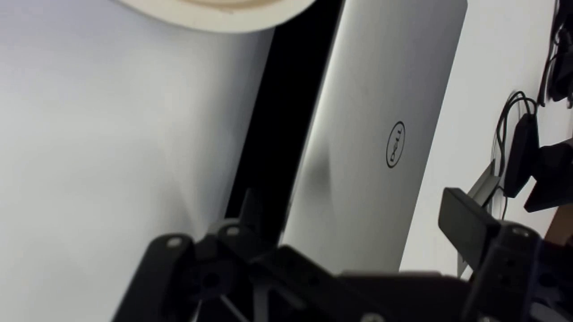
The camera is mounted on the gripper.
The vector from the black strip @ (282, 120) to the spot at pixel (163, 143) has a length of 0.065 m.
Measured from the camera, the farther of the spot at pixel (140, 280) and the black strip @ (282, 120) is the black strip @ (282, 120).
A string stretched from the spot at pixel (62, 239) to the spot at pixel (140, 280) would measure 0.068 m.
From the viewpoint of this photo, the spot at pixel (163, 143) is 0.155 m away.
